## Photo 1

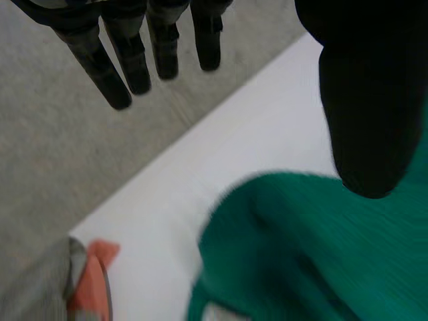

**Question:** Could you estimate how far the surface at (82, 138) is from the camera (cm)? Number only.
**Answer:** 55.4

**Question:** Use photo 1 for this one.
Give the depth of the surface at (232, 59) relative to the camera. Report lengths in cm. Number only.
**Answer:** 67.3

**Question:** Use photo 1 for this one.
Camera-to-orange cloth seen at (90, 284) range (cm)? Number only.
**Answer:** 34.0

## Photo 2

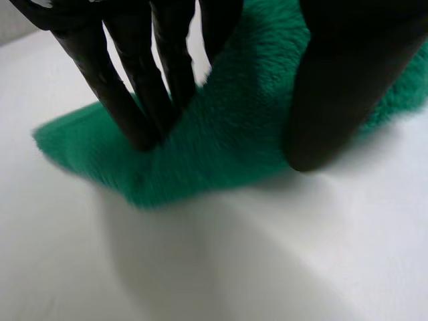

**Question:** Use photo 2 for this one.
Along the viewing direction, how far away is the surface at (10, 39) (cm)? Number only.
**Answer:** 48.7

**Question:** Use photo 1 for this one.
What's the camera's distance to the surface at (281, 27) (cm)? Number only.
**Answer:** 71.7

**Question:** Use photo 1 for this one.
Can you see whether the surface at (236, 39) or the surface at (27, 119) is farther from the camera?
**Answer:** surface at (236, 39)

